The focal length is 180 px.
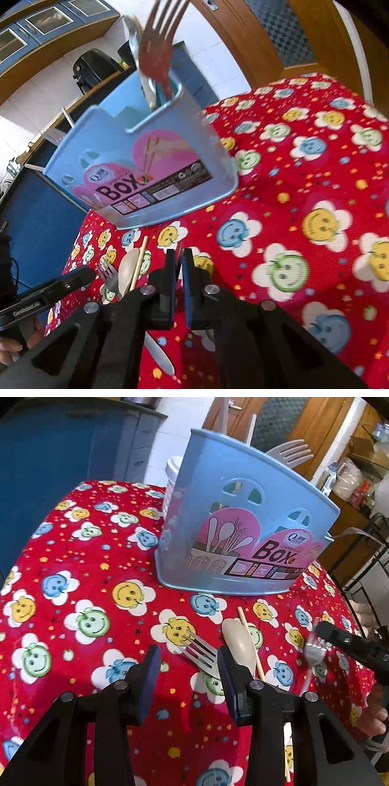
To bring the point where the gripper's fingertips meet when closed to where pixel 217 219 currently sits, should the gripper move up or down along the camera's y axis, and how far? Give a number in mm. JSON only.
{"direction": "up", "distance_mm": 22}

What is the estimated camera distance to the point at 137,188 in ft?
0.577

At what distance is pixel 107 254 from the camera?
0.233 m

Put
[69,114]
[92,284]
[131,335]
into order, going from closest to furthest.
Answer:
[131,335] < [92,284] < [69,114]

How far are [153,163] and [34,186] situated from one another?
59.2 centimetres

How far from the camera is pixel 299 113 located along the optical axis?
0.649 ft

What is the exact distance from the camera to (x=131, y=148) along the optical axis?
0.464 feet

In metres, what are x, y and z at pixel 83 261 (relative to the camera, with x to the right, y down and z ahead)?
(-0.192, 0.115, 0.261)

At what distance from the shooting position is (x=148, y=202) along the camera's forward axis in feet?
0.631

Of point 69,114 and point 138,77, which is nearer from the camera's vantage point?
point 138,77

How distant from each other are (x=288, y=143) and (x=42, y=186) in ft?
2.285

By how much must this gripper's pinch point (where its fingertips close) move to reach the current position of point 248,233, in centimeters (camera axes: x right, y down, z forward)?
(5.5, -1.5, 1.5)

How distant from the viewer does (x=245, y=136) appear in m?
0.229

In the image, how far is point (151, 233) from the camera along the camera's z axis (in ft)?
0.686

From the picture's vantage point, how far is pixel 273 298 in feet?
0.321

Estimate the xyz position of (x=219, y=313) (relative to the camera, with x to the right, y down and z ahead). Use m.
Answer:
(0.011, 0.048, 0.063)

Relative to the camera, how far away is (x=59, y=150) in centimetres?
14.0

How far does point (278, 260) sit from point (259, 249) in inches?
0.72

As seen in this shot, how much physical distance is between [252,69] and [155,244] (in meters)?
1.321

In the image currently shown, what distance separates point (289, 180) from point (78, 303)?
1.021ft

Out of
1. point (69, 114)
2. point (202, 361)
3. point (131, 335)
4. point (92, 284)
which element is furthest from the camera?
point (69, 114)

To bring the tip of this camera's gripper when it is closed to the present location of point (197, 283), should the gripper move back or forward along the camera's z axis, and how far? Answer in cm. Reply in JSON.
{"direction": "back", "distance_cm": 4.3}

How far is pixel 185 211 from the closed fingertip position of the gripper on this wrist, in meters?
0.077

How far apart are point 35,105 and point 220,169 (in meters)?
1.307

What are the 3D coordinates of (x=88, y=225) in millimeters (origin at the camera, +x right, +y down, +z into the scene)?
(-225, 62, 341)

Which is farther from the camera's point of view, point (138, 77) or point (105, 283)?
point (105, 283)

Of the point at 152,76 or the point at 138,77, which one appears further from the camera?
the point at 138,77
